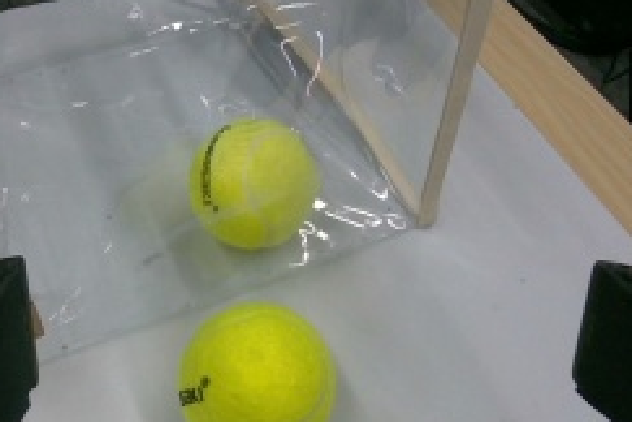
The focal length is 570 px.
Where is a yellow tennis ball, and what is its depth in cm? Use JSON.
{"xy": [256, 379], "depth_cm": 21.0}
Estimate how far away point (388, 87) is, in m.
0.386
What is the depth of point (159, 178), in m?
0.334
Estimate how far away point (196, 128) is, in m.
0.357
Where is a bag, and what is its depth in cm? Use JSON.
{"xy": [48, 58], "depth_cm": 37.6}
